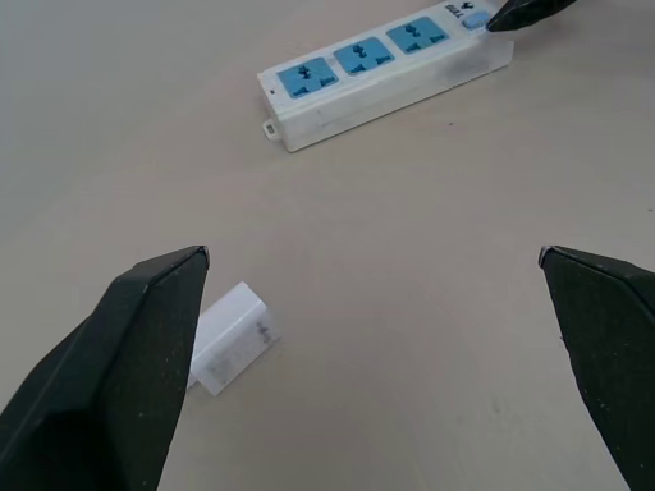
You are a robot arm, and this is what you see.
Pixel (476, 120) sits 12.4 in from the camera.
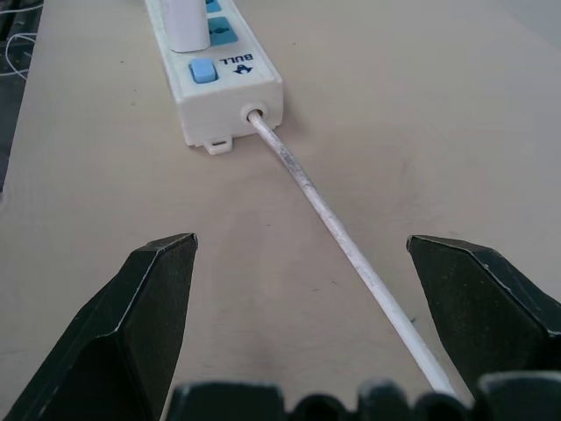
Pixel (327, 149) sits 8.4 in from the camera.
